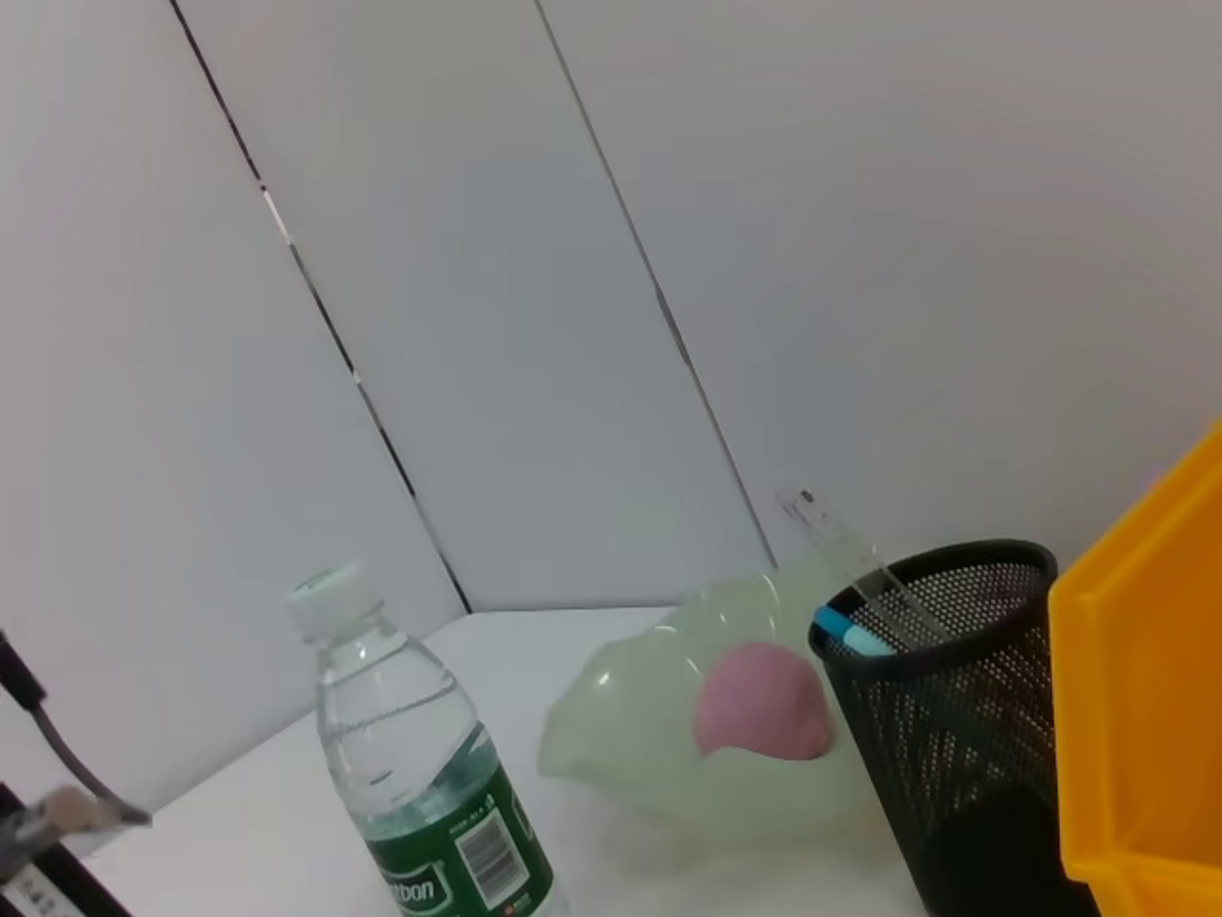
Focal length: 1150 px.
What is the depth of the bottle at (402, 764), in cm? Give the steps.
Physical size ≈ 5.9 cm
Edges: (340, 796), (483, 724)
Size in the image = √((483 − 340)² + (796 − 724)²) = 160 px
Depth = focal length × physical size ÷ size in the image = 1150 × 5.9 ÷ 160 = 42.4 cm
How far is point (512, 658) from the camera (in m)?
0.869
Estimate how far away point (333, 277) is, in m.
0.963
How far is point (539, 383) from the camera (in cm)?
83.1
